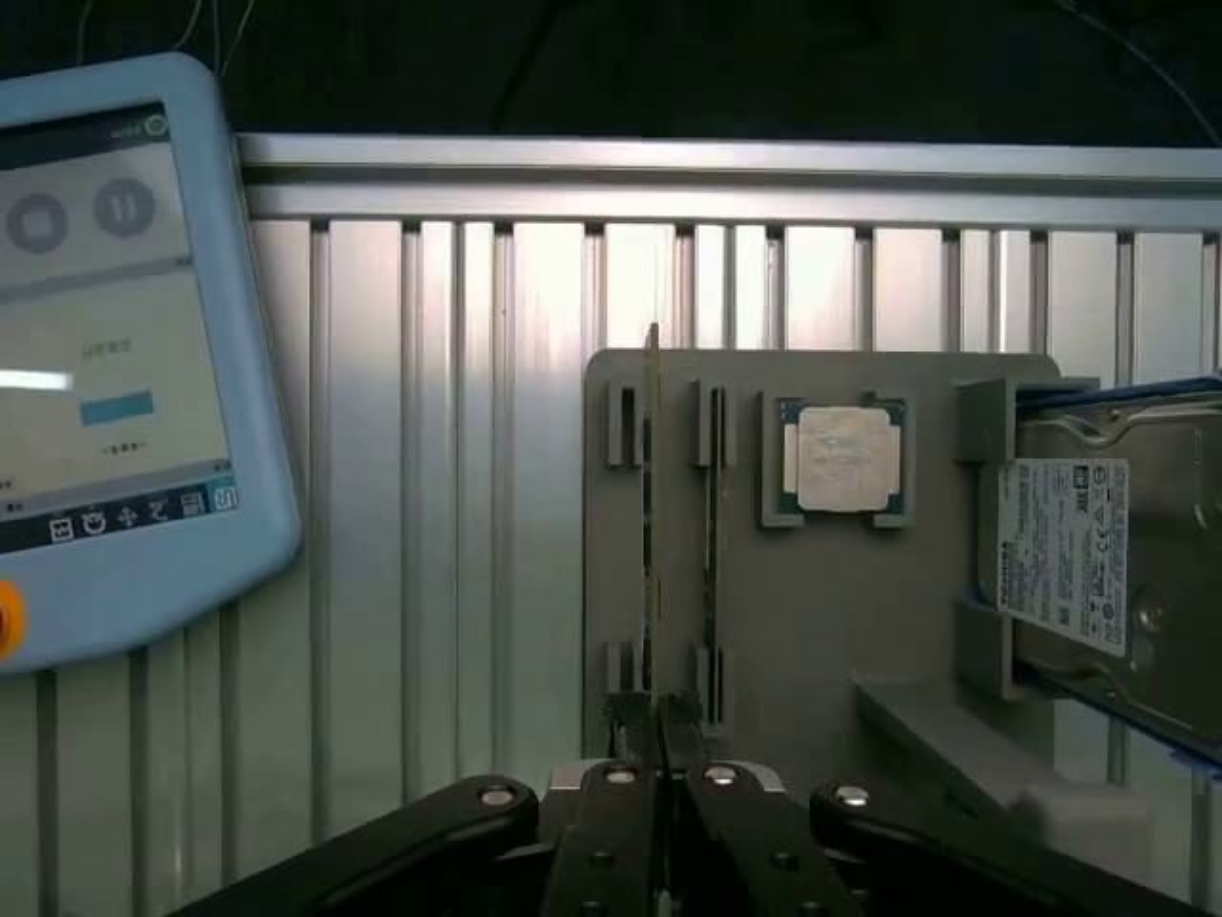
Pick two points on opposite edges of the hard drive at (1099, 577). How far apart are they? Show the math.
Real size ~ 10.5 cm
Endpoints: (1099, 392), (1099, 707)
Apparent size = 707 - 392 = 315 px
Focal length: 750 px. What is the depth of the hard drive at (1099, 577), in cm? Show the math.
Depth = focal length * real size / apparent size = 750 * 10.5 / 315 = 25.0 cm
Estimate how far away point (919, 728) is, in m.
0.270
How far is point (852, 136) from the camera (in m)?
1.153
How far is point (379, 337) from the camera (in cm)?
32.6
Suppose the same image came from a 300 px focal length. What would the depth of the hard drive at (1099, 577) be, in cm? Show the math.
Depth = focal length * real size / apparent size = 300 * 10.5 / 315 = 10.0 cm
